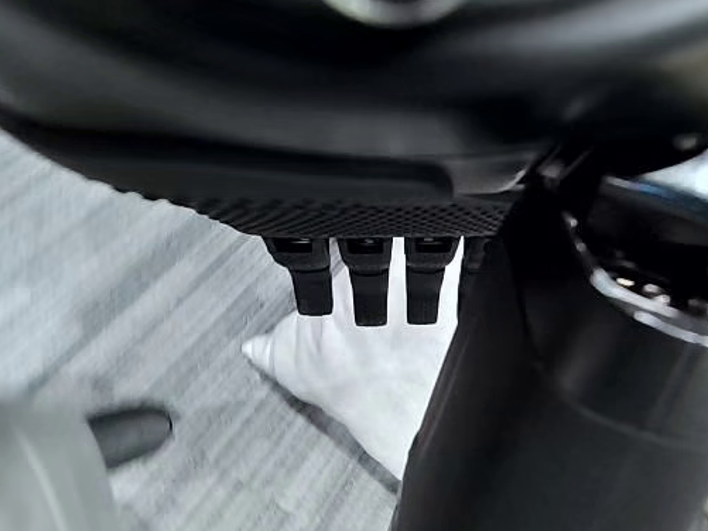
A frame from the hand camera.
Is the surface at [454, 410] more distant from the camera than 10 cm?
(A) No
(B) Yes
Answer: A
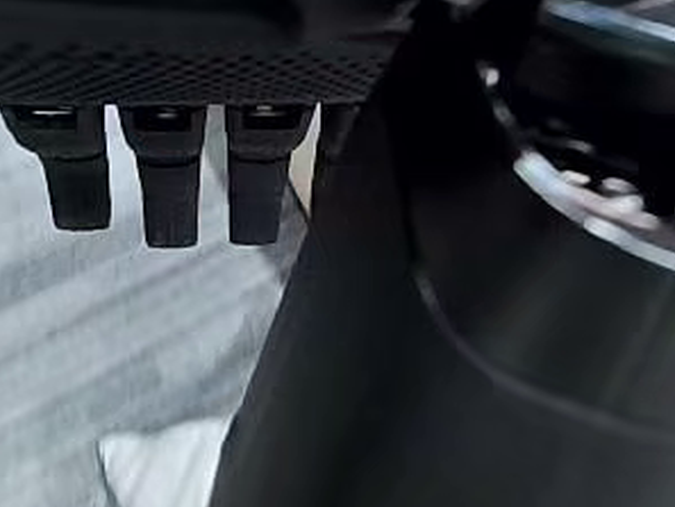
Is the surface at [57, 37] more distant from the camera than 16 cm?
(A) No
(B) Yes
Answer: A
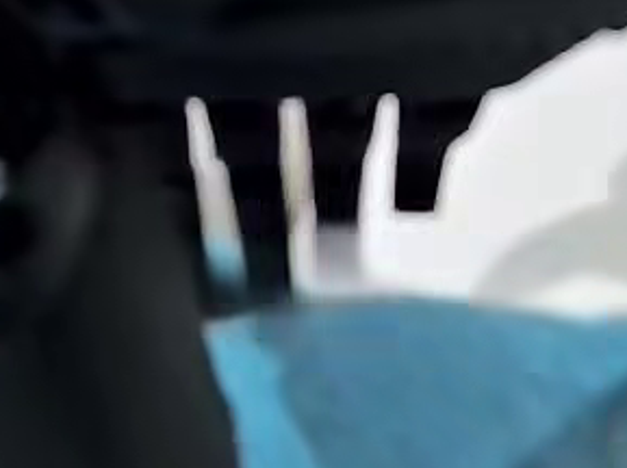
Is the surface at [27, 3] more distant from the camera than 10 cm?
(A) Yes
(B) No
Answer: B
